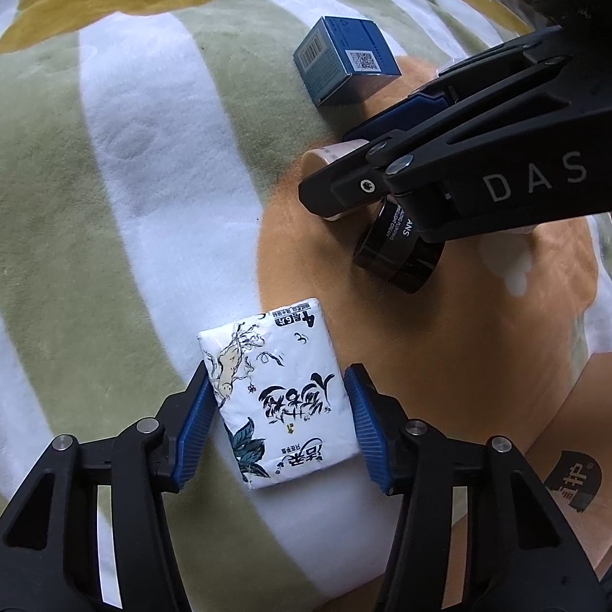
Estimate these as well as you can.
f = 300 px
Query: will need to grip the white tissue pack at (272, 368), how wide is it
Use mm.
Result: That'd be about 43 millimeters.
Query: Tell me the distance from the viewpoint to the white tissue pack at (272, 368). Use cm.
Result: It's roughly 9.9 centimeters from the lens.
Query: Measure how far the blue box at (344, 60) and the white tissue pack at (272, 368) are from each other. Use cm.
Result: Around 13.0 centimeters, point to point.
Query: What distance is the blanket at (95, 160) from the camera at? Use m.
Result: I'd say 0.110 meters.
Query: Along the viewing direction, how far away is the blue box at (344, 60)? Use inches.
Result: Roughly 4.0 inches from the viewpoint.
